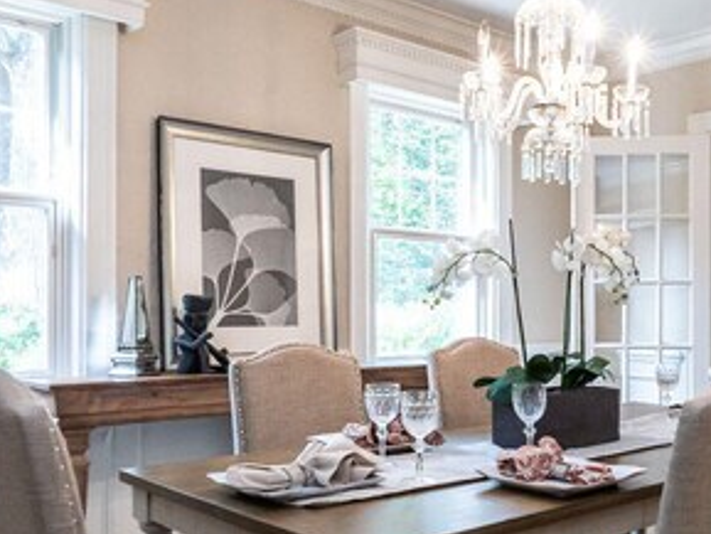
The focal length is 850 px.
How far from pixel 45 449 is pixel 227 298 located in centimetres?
233

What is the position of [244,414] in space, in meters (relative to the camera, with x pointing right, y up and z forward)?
(-0.31, -0.43, 2.58)

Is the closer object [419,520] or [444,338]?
[419,520]

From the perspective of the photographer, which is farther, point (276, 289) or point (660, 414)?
point (276, 289)

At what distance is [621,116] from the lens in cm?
251

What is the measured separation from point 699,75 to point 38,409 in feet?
13.6

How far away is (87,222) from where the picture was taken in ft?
11.2

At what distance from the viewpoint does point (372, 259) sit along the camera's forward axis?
4193 mm

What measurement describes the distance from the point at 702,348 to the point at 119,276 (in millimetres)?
2908

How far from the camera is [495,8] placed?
4.27 metres

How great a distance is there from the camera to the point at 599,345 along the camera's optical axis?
15.4 feet

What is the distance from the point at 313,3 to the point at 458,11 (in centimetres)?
78

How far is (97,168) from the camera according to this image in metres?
3.42

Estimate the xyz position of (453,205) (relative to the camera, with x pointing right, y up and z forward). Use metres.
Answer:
(0.54, 0.33, 4.56)

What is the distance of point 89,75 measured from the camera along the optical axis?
3.43m

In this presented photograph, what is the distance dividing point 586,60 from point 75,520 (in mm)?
1828

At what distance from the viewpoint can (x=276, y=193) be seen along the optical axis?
3.83m

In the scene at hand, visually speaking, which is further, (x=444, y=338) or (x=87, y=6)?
(x=444, y=338)

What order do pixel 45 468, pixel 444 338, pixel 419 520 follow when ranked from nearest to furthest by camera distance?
pixel 45 468
pixel 419 520
pixel 444 338

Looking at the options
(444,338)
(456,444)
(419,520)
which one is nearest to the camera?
(419,520)

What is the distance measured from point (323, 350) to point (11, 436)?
4.83ft

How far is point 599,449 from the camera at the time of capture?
220 centimetres

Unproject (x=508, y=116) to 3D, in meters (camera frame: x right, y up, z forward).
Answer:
(0.48, 0.47, 2.62)
